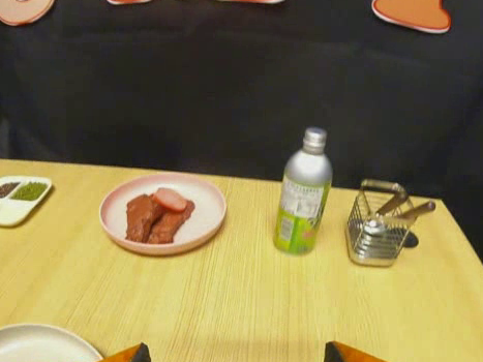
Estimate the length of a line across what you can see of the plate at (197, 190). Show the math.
True size: about 19.9 cm
Edges: (99, 214), (224, 214)
Size in the image = 224 - 99 = 125 px
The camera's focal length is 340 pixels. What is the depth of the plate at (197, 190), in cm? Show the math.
Distance from the camera = focal length * true size / size in the image = 340 * 19.9 / 125 = 54.1 cm
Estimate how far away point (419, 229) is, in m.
0.528
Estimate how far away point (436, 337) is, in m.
0.333
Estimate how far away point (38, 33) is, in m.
0.576
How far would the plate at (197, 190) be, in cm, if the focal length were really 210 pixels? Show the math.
Distance from the camera = focal length * true size / size in the image = 210 * 19.9 / 125 = 33.4 cm
